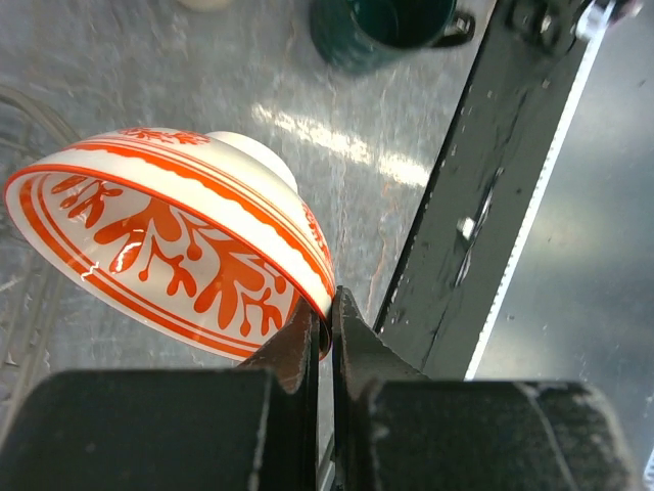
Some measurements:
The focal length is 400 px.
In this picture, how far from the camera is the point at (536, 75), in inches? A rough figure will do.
About 16 in from the camera.

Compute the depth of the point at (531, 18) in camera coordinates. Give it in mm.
384 mm from the camera.

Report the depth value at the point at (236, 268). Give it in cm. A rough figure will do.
17 cm or so.

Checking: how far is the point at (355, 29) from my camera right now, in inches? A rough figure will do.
It's about 10 in away.

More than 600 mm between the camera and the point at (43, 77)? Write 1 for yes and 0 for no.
0

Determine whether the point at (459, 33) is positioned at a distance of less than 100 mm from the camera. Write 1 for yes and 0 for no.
0

